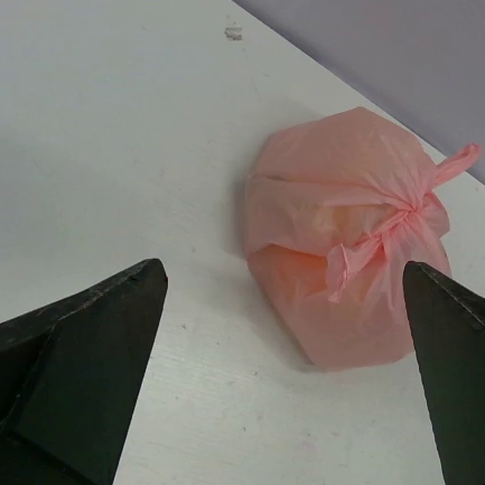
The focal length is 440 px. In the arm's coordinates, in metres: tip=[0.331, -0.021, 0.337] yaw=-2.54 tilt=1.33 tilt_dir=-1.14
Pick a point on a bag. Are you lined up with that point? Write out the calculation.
Bag: at (343, 206)
Spot straight below the gripper: (91, 351)
Gap right in the image: about 0.185 m
Gap up in the image: about 0.139 m
Image right, in the arm's axes = (cos(yaw), sin(yaw)) = (cos(-2.54), sin(-2.54)) = (-0.824, -0.566)
Image up, in the arm's axes = (-sin(yaw), cos(yaw)) = (0.566, -0.824)
Move = gap right * image right + gap up * image up = 0.185 * (-0.824, -0.566) + 0.139 * (0.566, -0.824) = (-0.074, -0.219) m
Goal = tip + move = (0.331, -0.021) + (-0.074, -0.219) = (0.257, -0.240) m
Distance to move = sqrt((-0.074)^2 + (-0.219)^2) = 0.231 m
Lined up (within 0.02 m)? 0.231 >= 0.02, so no
